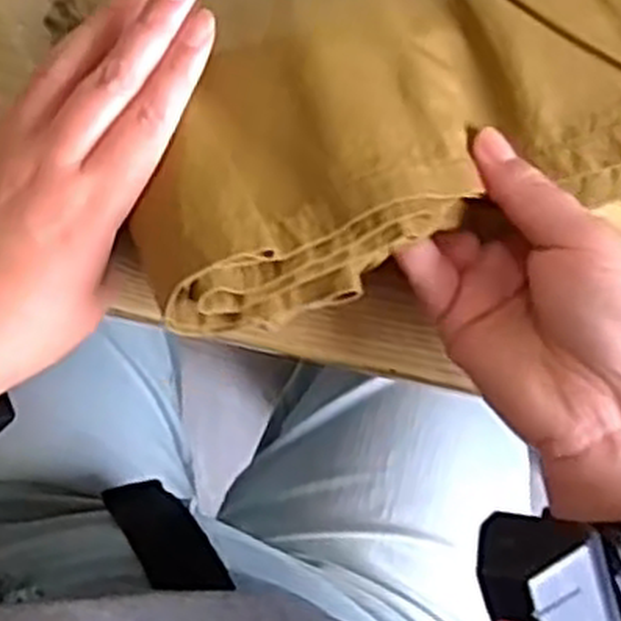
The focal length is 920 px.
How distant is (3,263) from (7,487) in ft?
0.907

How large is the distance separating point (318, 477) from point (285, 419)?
0.071m

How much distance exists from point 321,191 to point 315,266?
0.025 m

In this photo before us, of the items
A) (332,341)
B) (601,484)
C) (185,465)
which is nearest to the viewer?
(601,484)

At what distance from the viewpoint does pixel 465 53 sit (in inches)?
13.25

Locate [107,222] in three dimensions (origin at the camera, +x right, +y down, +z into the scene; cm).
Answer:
(-6.8, -2.9, 30.1)

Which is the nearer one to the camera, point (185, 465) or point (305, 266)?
point (305, 266)

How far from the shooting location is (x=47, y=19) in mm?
351

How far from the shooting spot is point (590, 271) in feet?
0.985

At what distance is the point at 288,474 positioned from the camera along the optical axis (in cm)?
59.0

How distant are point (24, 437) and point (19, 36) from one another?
10.74 inches

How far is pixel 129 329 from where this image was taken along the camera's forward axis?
0.622 m

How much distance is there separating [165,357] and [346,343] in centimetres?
30.3

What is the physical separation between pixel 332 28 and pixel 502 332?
123 mm

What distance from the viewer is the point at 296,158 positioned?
1.000 feet

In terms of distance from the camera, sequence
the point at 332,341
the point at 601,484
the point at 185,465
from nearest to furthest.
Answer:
the point at 601,484 < the point at 332,341 < the point at 185,465

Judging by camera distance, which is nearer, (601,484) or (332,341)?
(601,484)

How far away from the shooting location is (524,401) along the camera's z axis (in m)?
0.312

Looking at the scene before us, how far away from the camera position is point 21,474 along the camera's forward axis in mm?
537

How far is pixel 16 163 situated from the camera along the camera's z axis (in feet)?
0.987

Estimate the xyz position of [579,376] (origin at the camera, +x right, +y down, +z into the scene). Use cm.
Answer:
(8.3, 1.9, 30.0)

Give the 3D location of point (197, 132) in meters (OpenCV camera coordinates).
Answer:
(-0.039, -0.061, 0.307)
